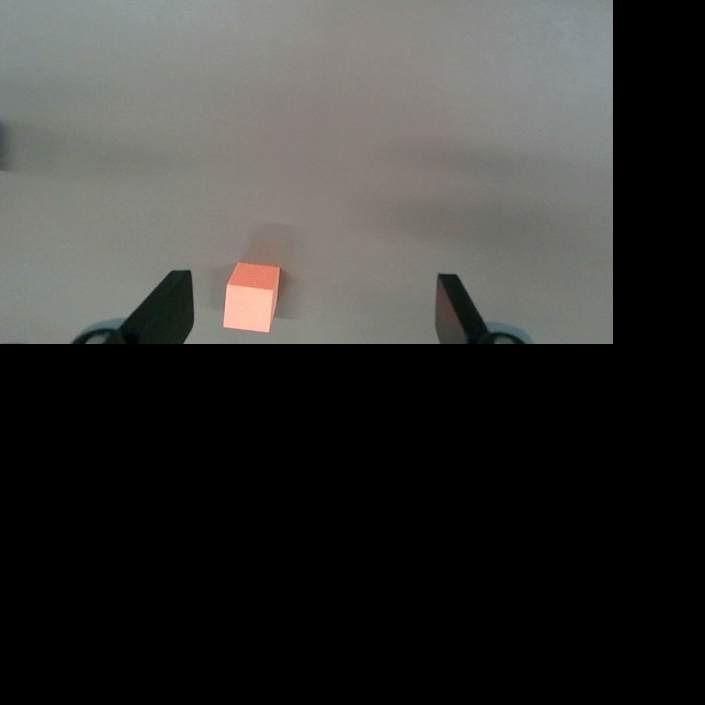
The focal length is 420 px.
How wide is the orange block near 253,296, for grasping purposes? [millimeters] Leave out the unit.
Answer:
67
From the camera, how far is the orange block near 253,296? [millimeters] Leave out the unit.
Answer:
530
